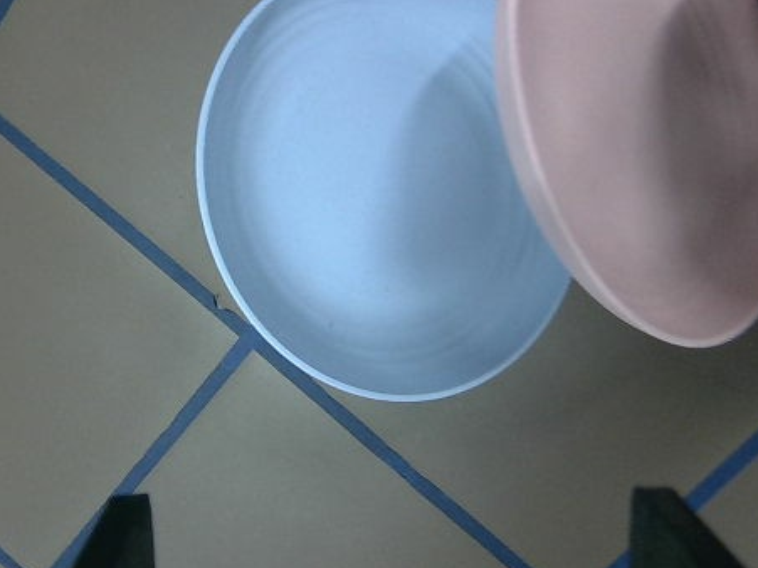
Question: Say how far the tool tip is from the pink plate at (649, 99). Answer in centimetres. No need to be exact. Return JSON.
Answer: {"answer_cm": 26}

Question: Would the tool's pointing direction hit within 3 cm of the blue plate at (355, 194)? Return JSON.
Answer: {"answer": false}

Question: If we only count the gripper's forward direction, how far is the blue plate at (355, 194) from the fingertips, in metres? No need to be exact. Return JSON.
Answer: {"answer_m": 0.23}

